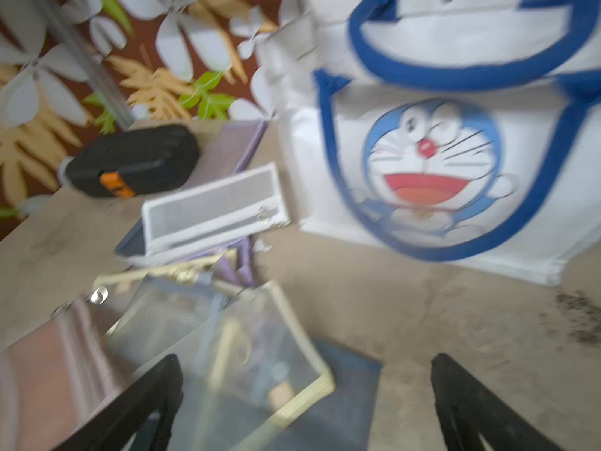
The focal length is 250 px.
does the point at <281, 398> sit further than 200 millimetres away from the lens yes
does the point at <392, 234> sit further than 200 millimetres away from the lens yes
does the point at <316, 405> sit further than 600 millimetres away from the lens no
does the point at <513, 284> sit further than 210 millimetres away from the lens yes
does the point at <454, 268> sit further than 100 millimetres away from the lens yes
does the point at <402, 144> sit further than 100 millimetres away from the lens yes
